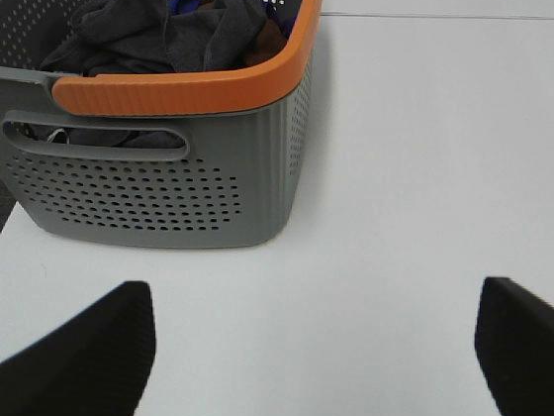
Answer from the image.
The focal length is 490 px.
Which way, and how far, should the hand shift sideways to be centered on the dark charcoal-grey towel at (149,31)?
Left by 152 mm
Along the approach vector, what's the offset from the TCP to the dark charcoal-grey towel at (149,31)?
Approximately 392 mm
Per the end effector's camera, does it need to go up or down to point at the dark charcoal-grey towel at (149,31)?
Up
